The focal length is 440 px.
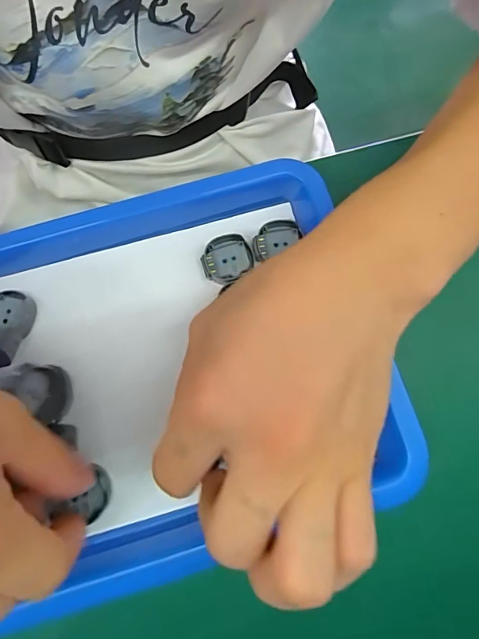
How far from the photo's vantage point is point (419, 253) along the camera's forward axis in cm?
16.6

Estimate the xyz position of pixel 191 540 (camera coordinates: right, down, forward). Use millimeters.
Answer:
(-23, 99, 226)

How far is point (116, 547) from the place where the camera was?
0.23 meters

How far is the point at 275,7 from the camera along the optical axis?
225 millimetres

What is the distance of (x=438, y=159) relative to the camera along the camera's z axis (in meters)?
0.18

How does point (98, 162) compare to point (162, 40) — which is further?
point (98, 162)

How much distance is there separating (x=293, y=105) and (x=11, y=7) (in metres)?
0.24

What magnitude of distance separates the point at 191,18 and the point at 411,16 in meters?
0.91

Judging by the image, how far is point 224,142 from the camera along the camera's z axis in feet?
1.07

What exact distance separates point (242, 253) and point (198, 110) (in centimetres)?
10.9

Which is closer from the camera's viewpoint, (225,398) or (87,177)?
(225,398)

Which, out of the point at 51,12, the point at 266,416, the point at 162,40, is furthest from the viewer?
the point at 162,40

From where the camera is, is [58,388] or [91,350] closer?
[58,388]

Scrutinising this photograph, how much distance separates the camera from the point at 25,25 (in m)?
0.19

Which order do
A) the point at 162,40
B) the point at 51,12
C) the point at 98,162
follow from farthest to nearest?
the point at 98,162 → the point at 162,40 → the point at 51,12

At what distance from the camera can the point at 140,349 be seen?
0.25 metres

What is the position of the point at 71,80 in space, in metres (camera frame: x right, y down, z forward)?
(-0.091, -0.128, 0.216)

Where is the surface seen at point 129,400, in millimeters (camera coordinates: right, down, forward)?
(-58, 40, 243)

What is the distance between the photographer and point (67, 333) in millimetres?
244

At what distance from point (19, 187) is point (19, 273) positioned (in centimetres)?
13.2

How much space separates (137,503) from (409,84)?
3.284 ft

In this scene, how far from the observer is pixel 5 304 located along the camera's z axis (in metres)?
0.23

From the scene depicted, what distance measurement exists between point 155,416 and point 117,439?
21mm
